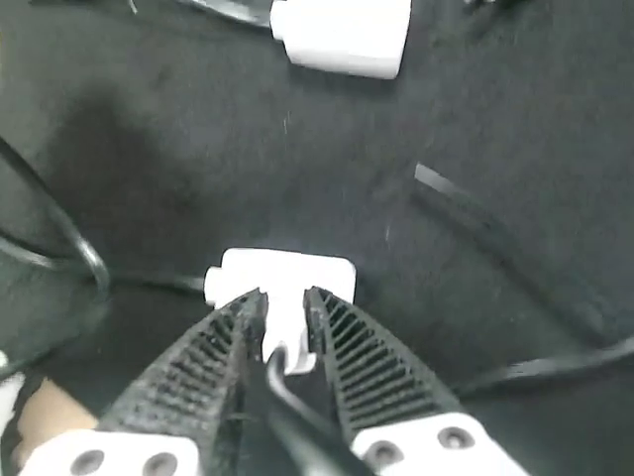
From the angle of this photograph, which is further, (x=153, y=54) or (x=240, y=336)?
(x=153, y=54)

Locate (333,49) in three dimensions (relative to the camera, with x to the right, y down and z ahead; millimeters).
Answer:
(9, -73, 180)

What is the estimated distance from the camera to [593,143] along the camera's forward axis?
7.13 inches

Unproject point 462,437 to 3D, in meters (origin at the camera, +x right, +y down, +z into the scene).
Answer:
(0.026, 0.036, 0.079)

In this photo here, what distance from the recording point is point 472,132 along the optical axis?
0.613 feet

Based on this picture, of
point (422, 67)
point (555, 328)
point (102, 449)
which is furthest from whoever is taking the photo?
point (422, 67)

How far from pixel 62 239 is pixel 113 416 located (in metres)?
0.141

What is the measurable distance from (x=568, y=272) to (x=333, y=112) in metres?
0.114

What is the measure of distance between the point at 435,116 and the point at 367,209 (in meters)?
0.049

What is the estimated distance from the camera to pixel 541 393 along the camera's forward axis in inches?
6.68

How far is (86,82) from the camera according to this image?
210 mm

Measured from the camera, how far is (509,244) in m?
0.179

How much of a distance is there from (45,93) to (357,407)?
20.8 cm

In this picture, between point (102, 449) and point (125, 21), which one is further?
point (125, 21)

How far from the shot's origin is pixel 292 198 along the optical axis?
0.191 metres

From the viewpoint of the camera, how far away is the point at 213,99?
20.2 centimetres

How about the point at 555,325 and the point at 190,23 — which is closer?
the point at 555,325

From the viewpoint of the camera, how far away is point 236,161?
0.196 meters

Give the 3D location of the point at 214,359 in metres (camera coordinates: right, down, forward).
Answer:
(-0.021, 0.028, 0.098)

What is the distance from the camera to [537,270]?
176 millimetres

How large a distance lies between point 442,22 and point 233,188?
0.116 m

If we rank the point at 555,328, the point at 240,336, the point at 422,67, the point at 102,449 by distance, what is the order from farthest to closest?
the point at 422,67 → the point at 555,328 → the point at 240,336 → the point at 102,449
